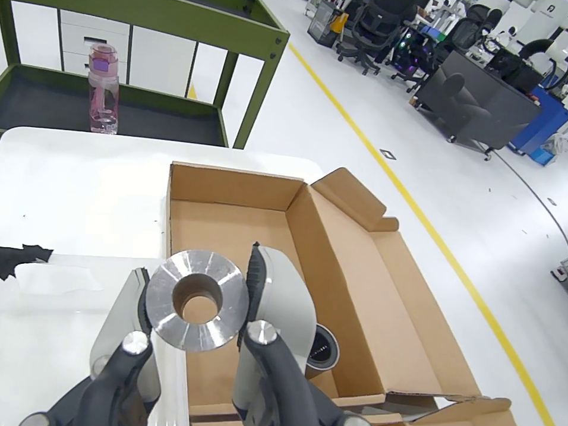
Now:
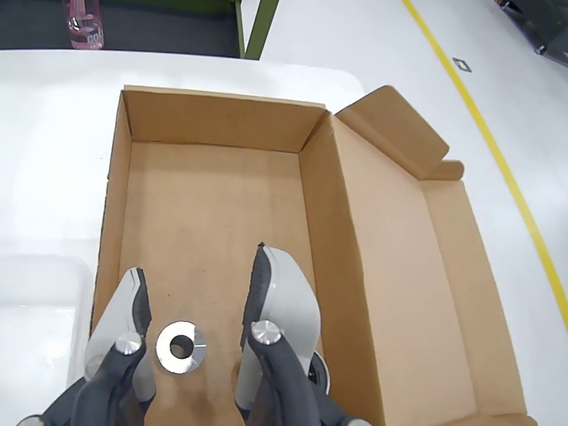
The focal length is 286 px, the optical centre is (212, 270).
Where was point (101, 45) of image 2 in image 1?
[115, 132]
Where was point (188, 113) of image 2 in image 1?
[213, 181]
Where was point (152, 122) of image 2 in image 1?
[187, 186]
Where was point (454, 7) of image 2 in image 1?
[377, 110]
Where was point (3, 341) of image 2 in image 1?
[79, 342]
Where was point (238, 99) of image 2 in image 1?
[248, 174]
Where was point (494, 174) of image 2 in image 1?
[425, 237]
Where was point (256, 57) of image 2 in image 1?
[242, 147]
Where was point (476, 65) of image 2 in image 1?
[399, 154]
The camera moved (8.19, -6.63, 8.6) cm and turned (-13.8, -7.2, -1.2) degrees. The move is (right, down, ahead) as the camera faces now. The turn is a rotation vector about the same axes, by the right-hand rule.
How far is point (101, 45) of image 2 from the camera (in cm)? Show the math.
Match in image 1: (115, 132)
Lens distortion: too large to triangulate
Estimated depth ≈ 62.6 cm
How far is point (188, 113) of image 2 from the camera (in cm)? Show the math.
Match in image 1: (213, 181)
Lens distortion: small
With the camera's turn undone = (213, 181) rotated by (13.8, 7.2, 1.2) degrees = (254, 97)
Disparity in x = 254 - 188 = 66 px
Pixels from centre = 254 - 212 = 42 px
Depth = (focal length × move right - pixels from centre × move ahead) / disparity = (286 × 8.19 - 42 × 8.6) / 66 = (2342.34 - 361.2) / 66 = 1981.14 / 66 = 30.0 cm
